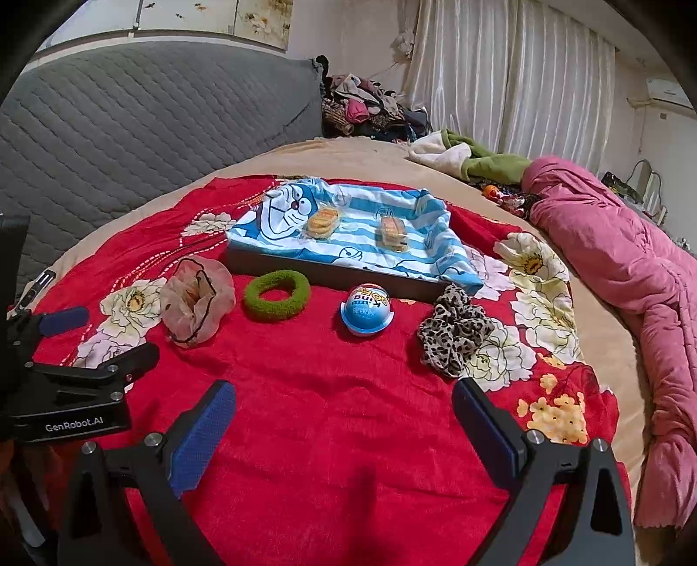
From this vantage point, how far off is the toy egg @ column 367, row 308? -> The toy egg @ column 367, row 308 appears at a camera distance of 24.9 centimeters.
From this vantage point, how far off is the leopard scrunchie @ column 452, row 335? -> The leopard scrunchie @ column 452, row 335 appears at a camera distance of 23.4 centimeters.
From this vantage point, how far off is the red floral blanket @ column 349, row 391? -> The red floral blanket @ column 349, row 391 appears at a camera distance of 20.7 centimeters.
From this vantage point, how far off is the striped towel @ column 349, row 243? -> The striped towel @ column 349, row 243 appears at a camera distance of 40.7 centimeters.
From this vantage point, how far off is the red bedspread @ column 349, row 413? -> The red bedspread @ column 349, row 413 appears at a camera distance of 19.1 centimeters.
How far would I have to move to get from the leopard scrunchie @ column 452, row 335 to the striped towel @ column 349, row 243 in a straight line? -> Between the leopard scrunchie @ column 452, row 335 and the striped towel @ column 349, row 243, the distance is 23.3 centimeters.
